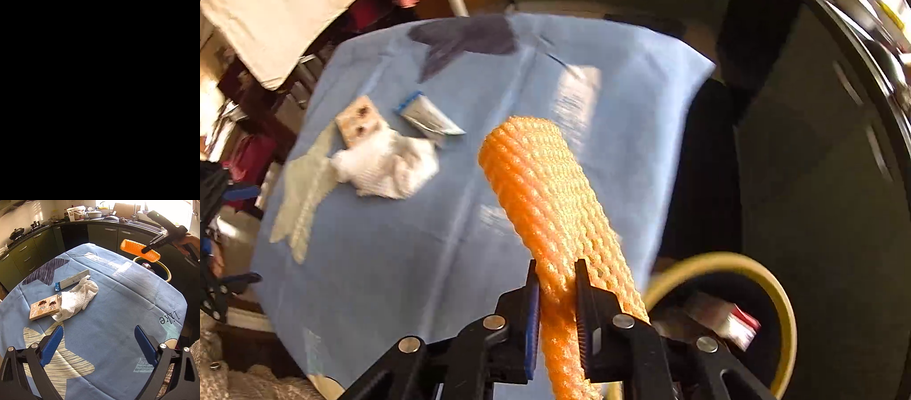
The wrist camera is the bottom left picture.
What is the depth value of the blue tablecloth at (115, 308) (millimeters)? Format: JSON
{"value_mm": 250}
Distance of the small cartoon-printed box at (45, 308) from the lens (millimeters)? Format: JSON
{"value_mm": 236}
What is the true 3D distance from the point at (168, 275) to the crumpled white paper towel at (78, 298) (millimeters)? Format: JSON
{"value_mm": 488}
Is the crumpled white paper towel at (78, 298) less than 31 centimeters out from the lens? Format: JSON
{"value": true}
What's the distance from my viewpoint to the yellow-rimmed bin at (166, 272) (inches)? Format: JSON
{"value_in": 17.1}
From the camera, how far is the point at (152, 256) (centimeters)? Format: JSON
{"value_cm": 26.7}
